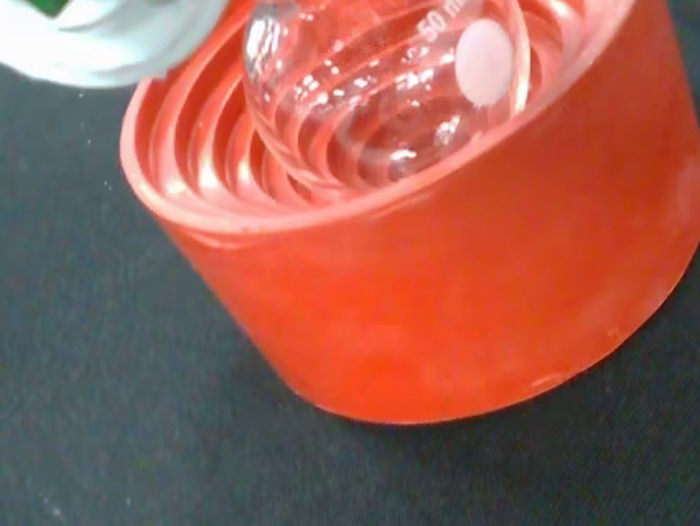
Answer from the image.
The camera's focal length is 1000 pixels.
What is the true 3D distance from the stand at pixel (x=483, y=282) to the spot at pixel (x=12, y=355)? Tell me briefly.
13.4 cm or so.
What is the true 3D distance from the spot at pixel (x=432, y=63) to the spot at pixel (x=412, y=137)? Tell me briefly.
1.2 cm or so.
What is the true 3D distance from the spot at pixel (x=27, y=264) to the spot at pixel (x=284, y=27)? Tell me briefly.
12.5 cm or so.
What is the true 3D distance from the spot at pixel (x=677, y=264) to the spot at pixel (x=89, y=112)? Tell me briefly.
19.1 cm or so.
